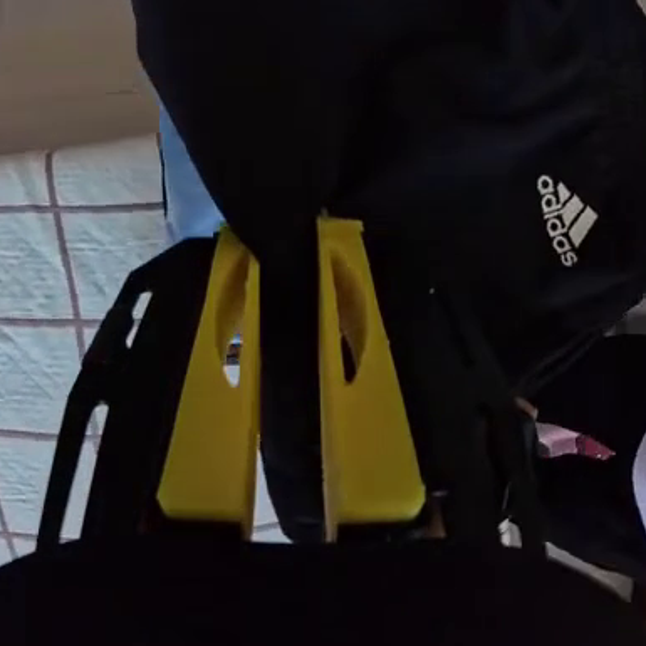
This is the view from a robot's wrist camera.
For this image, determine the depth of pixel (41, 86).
about 1.083 metres

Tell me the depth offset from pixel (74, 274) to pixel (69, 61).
about 0.421 metres

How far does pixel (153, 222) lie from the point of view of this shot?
about 0.715 metres

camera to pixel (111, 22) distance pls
about 1.135 metres

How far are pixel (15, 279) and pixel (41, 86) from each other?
about 0.814 metres

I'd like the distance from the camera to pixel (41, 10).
about 1.063 metres

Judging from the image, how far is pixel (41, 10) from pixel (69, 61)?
about 0.231 metres

